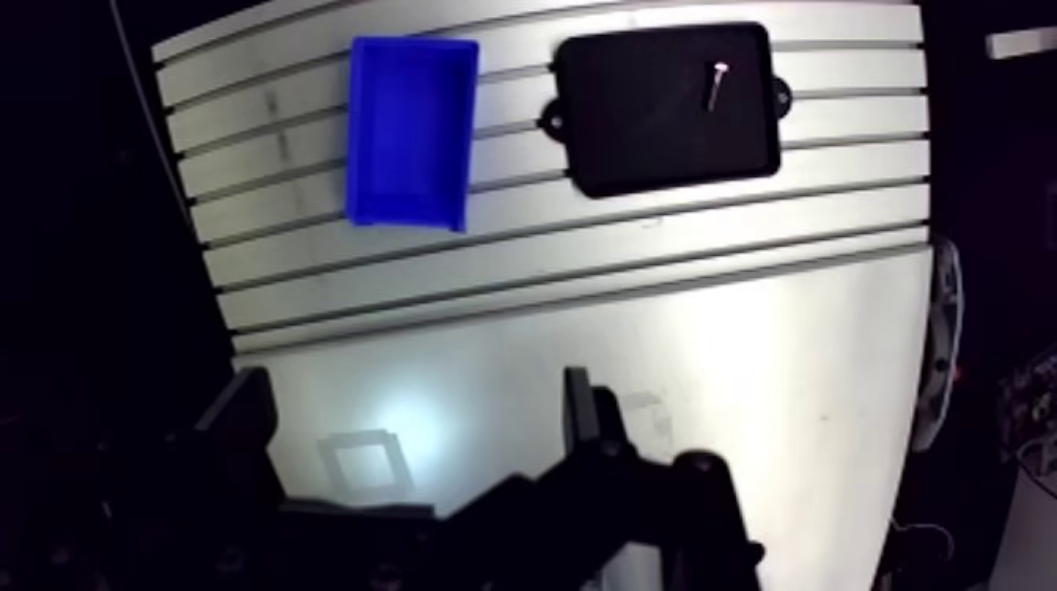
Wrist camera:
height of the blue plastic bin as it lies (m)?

0.07 meters

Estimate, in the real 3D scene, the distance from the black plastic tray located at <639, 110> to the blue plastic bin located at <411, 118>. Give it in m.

0.21 meters

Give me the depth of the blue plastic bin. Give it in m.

0.53 meters

